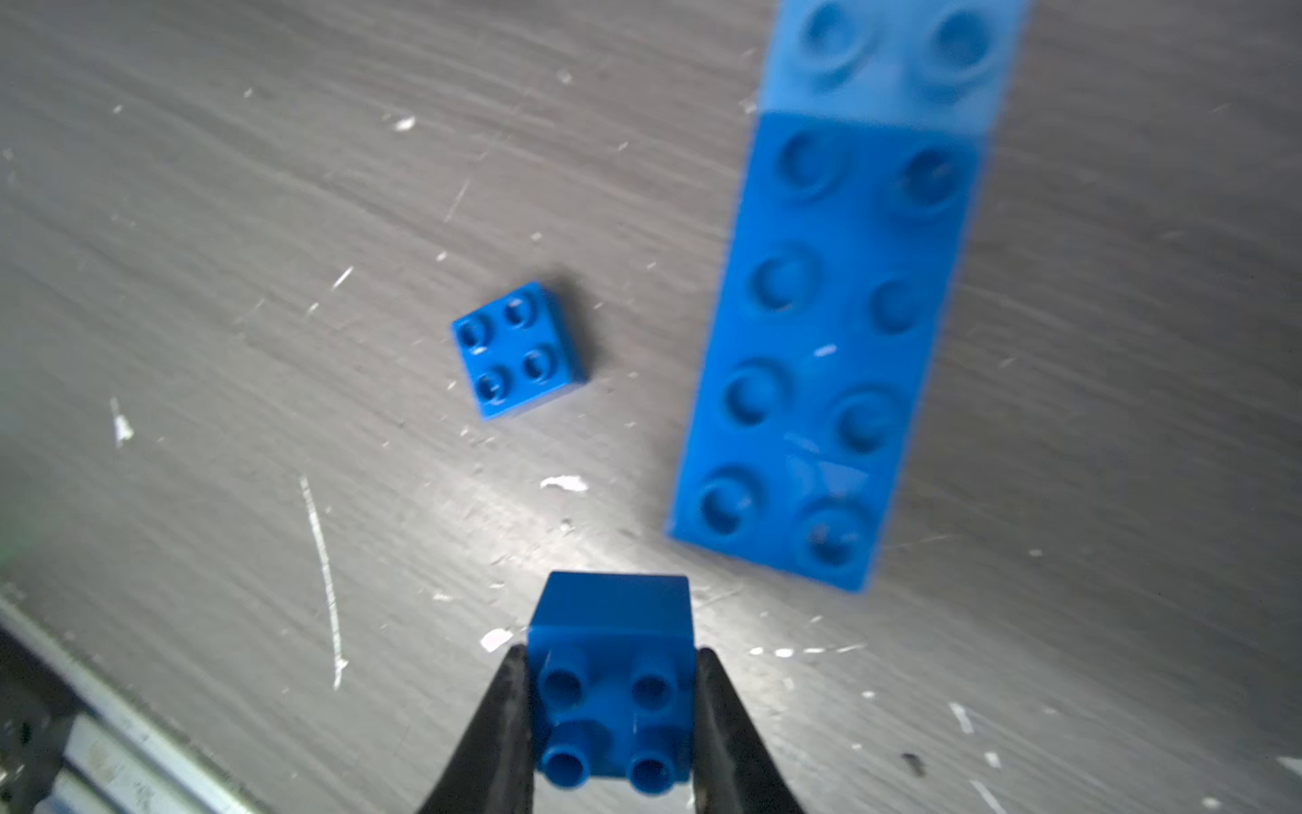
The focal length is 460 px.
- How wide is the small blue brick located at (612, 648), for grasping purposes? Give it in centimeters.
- Around 2.9 centimeters across.
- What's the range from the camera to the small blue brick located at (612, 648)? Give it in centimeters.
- 8.2 centimeters or so.
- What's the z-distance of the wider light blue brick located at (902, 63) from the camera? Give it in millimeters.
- I'd estimate 62 millimeters.
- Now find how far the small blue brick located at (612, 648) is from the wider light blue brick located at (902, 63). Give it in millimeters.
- About 96 millimeters apart.
